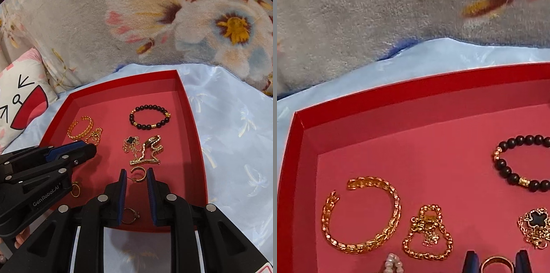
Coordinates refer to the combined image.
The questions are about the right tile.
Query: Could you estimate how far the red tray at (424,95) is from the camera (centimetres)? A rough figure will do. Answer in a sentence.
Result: From the viewpoint of this photo, the red tray at (424,95) is 22 centimetres away.
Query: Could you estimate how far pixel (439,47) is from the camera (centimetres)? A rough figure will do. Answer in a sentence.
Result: From the viewpoint of this photo, pixel (439,47) is 28 centimetres away.
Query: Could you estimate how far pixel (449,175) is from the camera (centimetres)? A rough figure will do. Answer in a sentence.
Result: From the viewpoint of this photo, pixel (449,175) is 20 centimetres away.
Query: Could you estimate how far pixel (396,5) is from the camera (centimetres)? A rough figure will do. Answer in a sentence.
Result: From the viewpoint of this photo, pixel (396,5) is 27 centimetres away.
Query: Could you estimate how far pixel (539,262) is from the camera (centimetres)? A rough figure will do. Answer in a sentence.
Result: From the viewpoint of this photo, pixel (539,262) is 14 centimetres away.
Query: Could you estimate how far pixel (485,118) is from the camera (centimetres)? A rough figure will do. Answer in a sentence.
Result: From the viewpoint of this photo, pixel (485,118) is 24 centimetres away.
